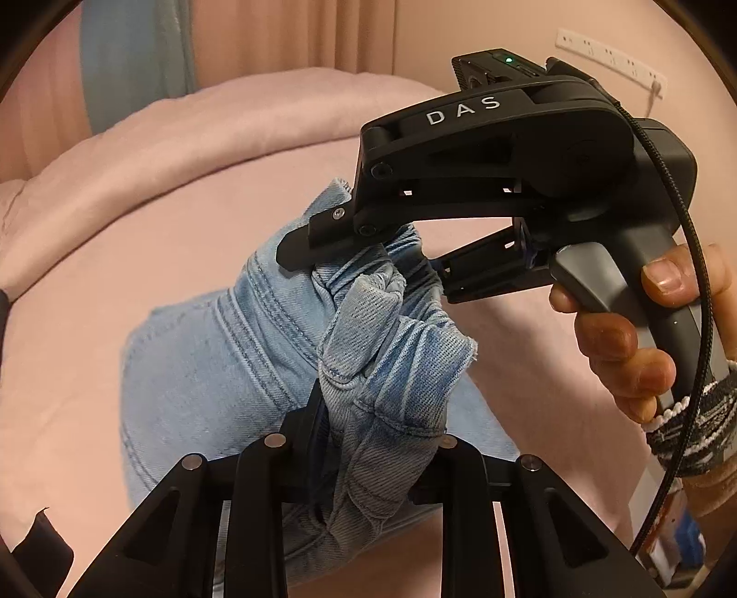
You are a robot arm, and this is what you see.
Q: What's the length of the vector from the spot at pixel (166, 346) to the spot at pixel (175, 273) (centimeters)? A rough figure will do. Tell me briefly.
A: Roughly 11 centimeters.
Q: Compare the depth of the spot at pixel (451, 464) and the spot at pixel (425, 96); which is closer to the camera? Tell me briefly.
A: The spot at pixel (451, 464) is in front.
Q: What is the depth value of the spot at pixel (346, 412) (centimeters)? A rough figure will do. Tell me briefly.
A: Estimated at 9 centimeters.
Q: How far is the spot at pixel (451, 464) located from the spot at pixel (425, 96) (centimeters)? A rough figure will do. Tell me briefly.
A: It comes to 65 centimeters.
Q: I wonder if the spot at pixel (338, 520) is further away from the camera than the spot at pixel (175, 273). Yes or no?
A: no
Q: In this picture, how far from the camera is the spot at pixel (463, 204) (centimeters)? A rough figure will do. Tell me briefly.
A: It's 9 centimeters away.
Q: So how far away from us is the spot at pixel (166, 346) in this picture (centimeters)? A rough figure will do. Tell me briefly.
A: 16 centimeters, roughly.
